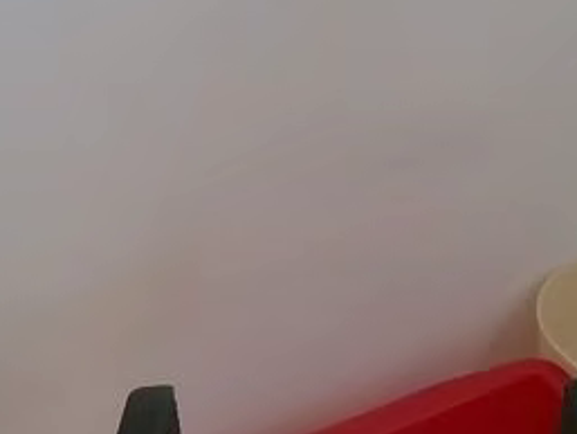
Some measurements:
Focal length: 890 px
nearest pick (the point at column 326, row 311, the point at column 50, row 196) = The point at column 50, row 196.
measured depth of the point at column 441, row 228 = 15 inches.
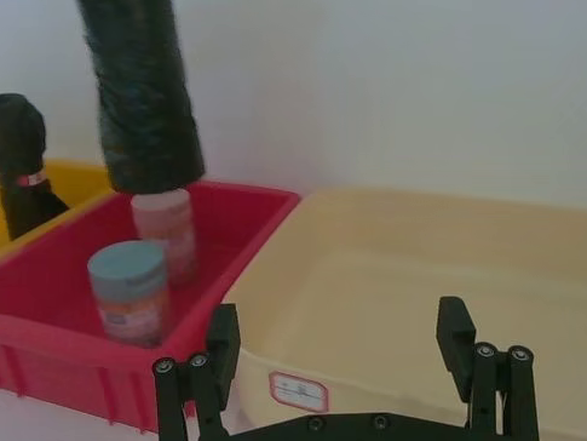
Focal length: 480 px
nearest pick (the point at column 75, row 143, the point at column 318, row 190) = The point at column 318, row 190.
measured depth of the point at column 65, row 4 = 19 inches.
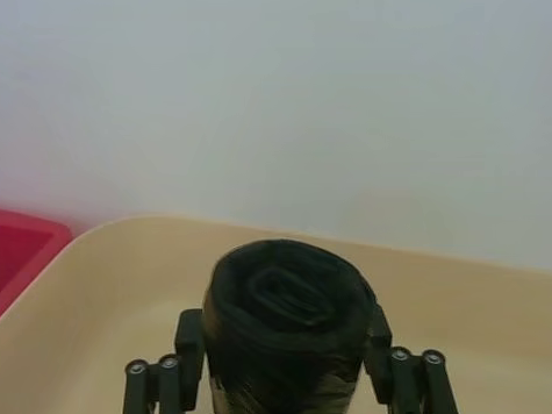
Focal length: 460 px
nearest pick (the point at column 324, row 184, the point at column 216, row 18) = The point at column 216, row 18.
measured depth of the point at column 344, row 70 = 9 inches.
